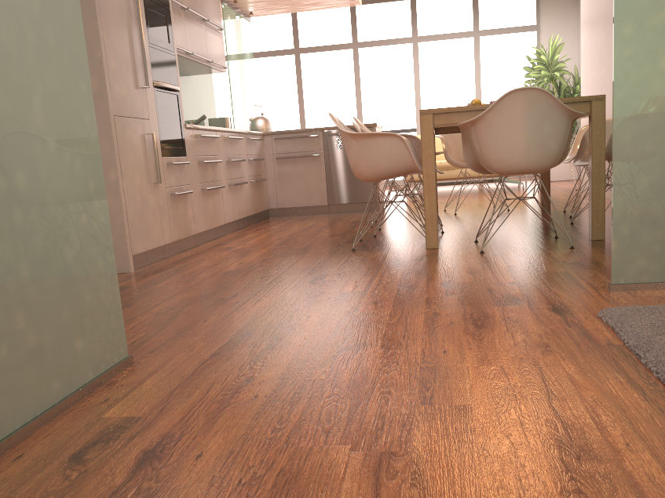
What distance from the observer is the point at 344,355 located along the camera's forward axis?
6.65 ft

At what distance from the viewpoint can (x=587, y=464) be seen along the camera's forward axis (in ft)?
4.00

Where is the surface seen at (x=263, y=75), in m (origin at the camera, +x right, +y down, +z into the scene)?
(-1.21, -3.04, 12.45)

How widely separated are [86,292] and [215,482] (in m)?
0.83

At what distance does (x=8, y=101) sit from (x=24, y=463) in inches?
31.8

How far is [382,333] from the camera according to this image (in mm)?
2248

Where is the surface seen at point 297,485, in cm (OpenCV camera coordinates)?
(-6, 43, 122)

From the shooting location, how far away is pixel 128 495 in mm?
1231

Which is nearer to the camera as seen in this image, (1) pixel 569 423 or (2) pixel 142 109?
(1) pixel 569 423

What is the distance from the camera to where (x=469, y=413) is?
4.93 feet

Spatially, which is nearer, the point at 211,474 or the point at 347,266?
the point at 211,474

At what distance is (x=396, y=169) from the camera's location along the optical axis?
168 inches

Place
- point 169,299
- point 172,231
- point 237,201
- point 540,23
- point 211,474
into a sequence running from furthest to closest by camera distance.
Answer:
point 540,23 > point 237,201 > point 172,231 > point 169,299 > point 211,474

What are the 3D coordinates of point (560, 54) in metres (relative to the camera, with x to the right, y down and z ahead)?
(3.78, -3.21, 11.69)

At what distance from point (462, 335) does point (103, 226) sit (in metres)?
1.13

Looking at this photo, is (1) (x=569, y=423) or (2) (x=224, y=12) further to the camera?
(2) (x=224, y=12)

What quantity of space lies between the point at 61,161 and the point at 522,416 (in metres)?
1.30

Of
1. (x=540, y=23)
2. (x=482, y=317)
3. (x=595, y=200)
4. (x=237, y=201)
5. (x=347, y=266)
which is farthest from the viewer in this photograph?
(x=540, y=23)

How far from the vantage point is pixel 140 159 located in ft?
14.2

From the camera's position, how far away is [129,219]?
411 cm

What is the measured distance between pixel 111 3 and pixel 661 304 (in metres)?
3.36

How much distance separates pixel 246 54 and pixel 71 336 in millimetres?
8549

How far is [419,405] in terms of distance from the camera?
62.1 inches
